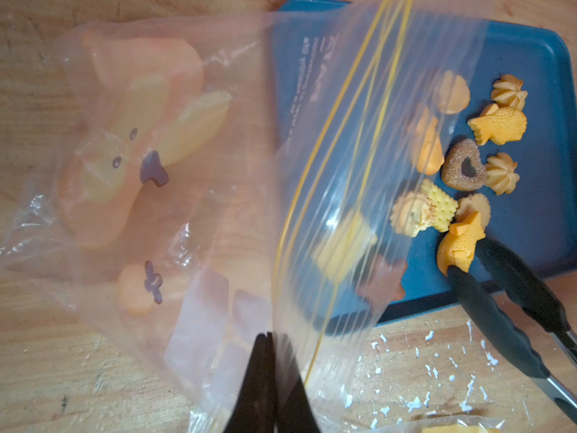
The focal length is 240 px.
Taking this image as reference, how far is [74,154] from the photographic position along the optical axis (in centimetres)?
16.0

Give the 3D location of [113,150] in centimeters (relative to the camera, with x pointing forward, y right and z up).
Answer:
(16.6, -12.6, 4.5)

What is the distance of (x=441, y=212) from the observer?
23.9cm

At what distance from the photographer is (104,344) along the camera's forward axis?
0.539 ft

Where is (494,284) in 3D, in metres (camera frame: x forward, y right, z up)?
(0.273, 0.218, -0.068)

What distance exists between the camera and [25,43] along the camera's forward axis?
0.499 ft

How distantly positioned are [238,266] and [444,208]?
19.9 centimetres

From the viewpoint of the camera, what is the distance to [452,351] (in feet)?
0.851

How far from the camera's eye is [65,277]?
6.21 inches

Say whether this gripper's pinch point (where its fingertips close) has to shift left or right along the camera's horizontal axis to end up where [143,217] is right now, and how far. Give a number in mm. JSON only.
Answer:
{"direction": "left", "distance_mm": 102}

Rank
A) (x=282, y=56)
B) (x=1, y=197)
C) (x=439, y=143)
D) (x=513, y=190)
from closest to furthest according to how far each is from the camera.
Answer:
(x=1, y=197), (x=282, y=56), (x=439, y=143), (x=513, y=190)

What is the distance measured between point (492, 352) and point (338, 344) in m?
0.187

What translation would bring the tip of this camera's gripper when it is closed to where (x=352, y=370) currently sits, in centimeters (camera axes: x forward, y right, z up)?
(12.7, 6.2, -8.0)

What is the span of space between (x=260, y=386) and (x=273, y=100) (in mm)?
192

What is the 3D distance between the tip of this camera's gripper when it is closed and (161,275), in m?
0.120

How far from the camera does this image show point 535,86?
12.05 inches

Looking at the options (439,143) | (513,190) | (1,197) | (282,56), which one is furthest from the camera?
(513,190)

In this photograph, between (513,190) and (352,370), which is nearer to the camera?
(352,370)

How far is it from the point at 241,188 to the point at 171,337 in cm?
11.7

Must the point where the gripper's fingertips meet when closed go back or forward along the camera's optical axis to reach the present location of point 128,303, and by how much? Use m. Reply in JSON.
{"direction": "forward", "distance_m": 0.073}

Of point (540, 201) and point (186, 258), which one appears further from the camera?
point (540, 201)

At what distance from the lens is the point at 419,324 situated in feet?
0.812

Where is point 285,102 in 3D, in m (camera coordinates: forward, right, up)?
(0.206, -0.003, 0.092)

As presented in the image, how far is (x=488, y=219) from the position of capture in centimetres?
26.1

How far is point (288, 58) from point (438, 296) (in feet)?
0.831

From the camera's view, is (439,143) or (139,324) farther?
(439,143)

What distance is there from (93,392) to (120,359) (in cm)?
2.4
